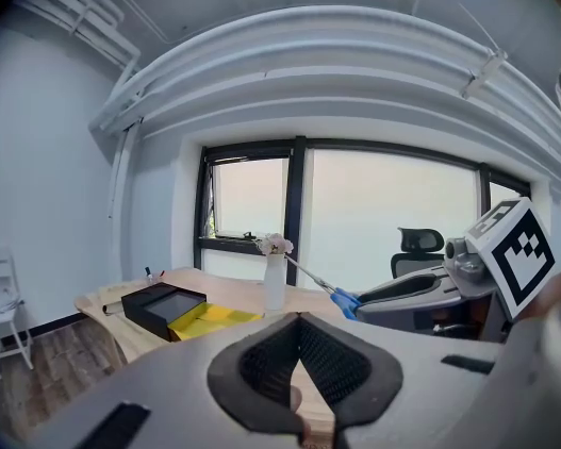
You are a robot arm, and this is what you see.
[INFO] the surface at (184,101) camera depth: 104.9 cm
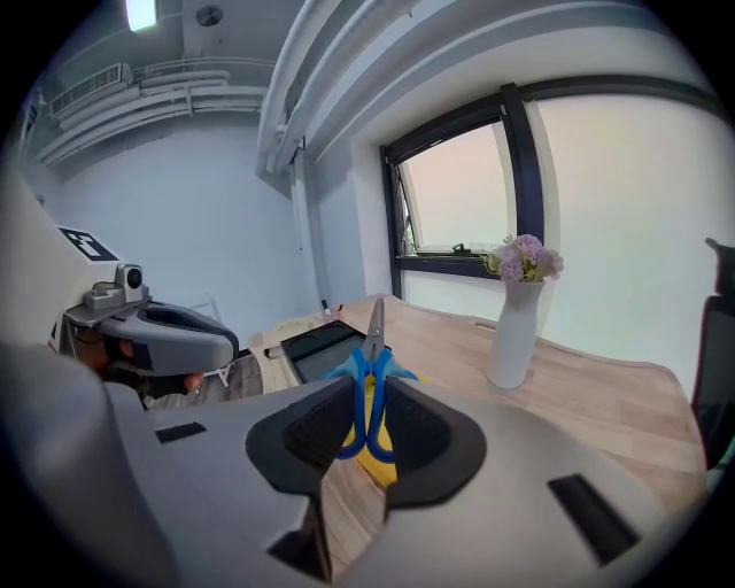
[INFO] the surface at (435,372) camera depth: 39.5 cm
